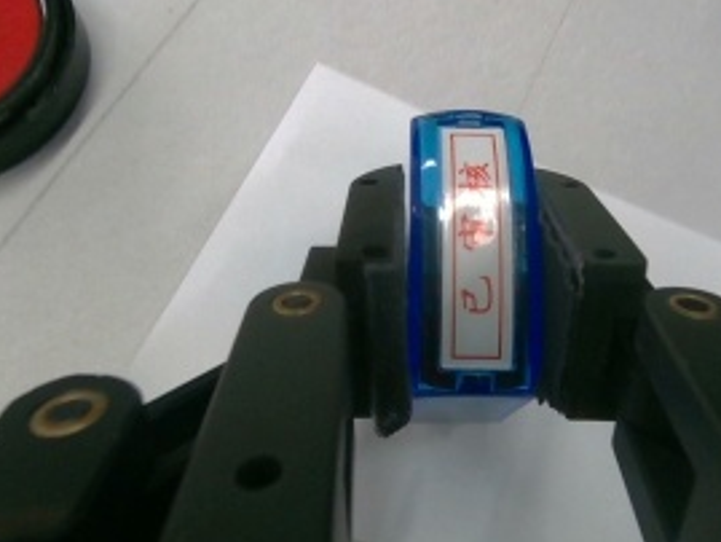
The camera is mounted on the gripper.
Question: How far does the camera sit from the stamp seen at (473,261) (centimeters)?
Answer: 8.9 cm

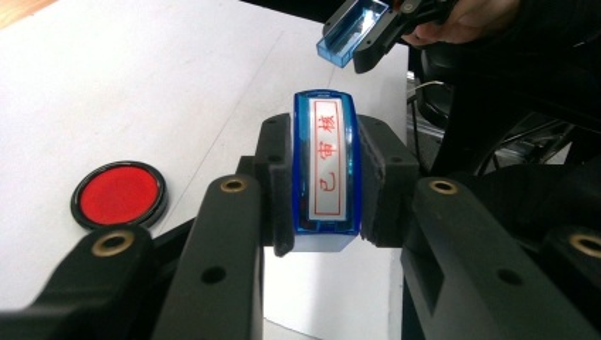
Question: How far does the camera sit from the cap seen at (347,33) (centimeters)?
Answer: 20.9 cm

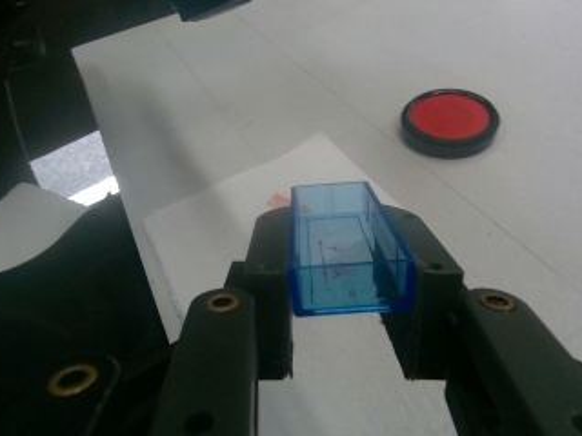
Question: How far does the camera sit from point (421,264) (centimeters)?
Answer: 7.5 cm

